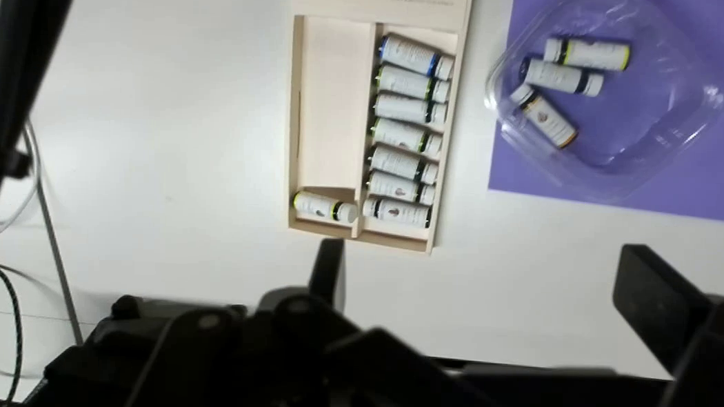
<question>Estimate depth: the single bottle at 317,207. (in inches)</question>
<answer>roughly 23.1 inches</answer>
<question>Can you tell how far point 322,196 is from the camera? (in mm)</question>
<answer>roughly 595 millimeters</answer>
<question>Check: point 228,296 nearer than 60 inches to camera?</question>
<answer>yes</answer>
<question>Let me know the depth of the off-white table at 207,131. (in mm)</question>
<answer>roughly 628 millimeters</answer>
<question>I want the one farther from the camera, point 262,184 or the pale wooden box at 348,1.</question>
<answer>point 262,184</answer>
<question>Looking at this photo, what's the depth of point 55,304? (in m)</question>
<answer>roughly 0.786 meters</answer>
